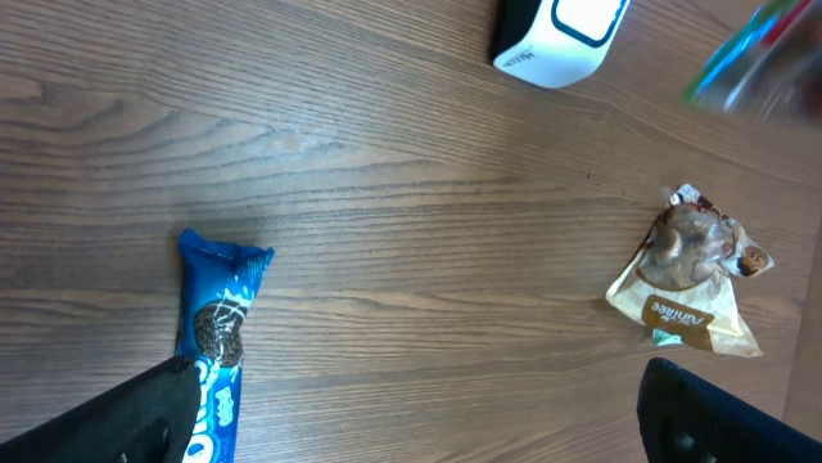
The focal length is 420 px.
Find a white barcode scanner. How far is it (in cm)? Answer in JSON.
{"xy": [555, 32], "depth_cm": 34.0}
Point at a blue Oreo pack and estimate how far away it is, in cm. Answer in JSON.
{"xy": [224, 265], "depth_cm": 27.2}
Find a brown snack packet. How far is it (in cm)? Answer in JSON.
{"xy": [672, 290], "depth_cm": 48.5}
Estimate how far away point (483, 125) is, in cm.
39.4
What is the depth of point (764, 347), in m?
0.736
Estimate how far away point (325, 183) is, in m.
0.329
